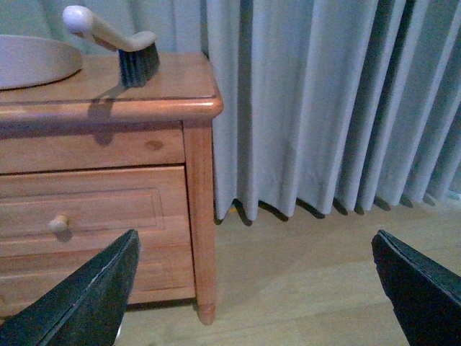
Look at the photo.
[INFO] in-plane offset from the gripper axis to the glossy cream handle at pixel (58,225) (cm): 23.3 to the left, 17.1 down
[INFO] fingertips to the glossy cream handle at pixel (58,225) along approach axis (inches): 8.4
